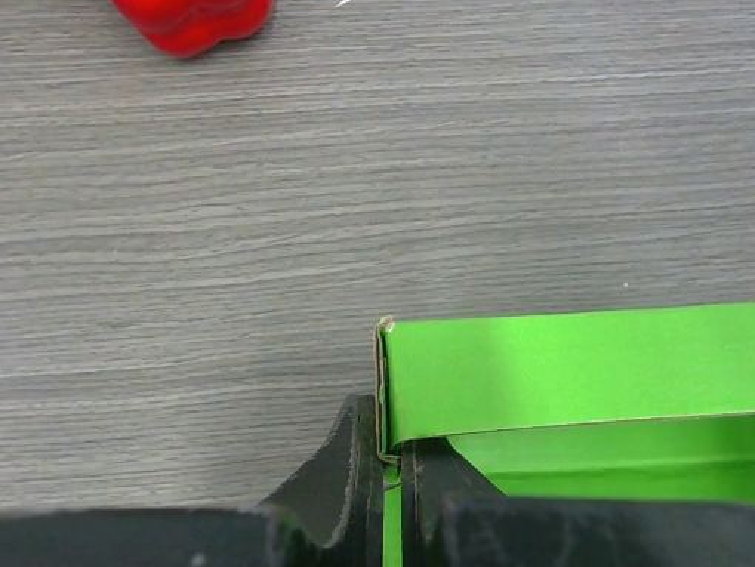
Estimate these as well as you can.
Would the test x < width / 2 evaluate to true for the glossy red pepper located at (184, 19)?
Yes
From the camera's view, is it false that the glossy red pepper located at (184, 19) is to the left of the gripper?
No
